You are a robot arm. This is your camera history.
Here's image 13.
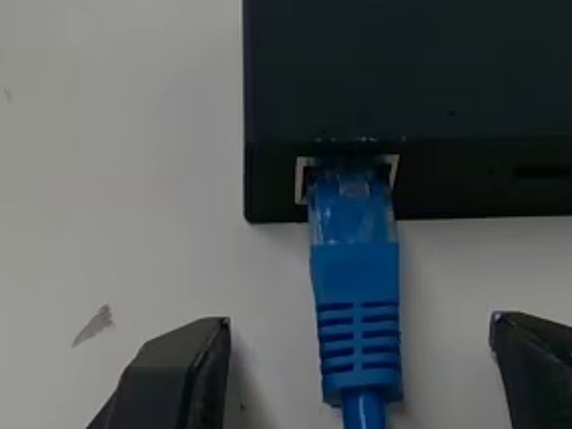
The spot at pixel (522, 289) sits 113 millimetres from the camera.
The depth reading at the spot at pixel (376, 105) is 108 millimetres.
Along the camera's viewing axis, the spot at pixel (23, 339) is 107 millimetres out.
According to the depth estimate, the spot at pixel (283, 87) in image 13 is 109 millimetres from the camera.
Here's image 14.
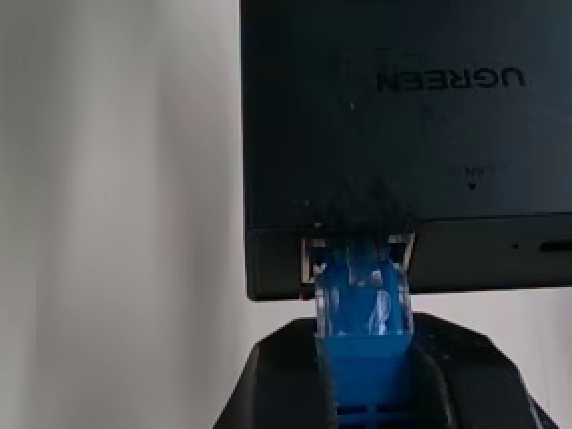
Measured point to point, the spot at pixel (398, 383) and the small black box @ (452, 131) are 36 millimetres apart.
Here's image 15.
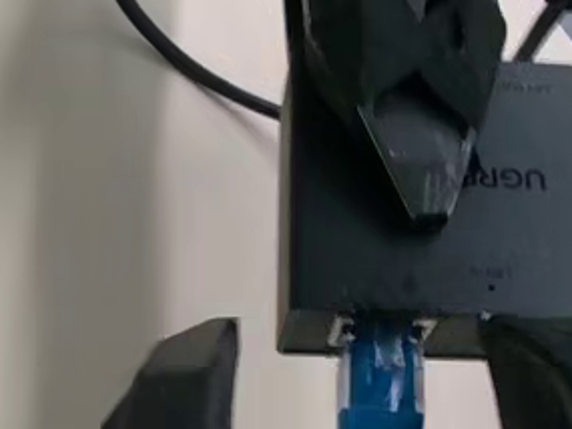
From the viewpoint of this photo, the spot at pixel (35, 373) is 180 millimetres away.
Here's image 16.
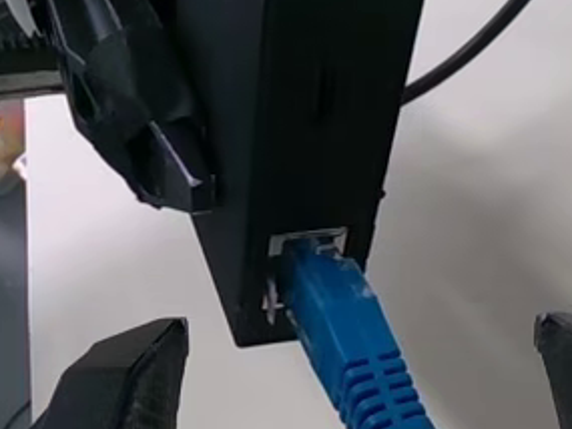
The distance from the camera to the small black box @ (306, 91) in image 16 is 105 millimetres.
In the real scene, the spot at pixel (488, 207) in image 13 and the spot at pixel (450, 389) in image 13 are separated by 29 millimetres, point to point.
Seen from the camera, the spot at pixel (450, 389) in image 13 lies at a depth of 104 millimetres.
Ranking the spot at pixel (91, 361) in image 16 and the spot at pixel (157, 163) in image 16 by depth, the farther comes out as the spot at pixel (157, 163) in image 16.
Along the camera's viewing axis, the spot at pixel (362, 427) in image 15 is 100 millimetres out.
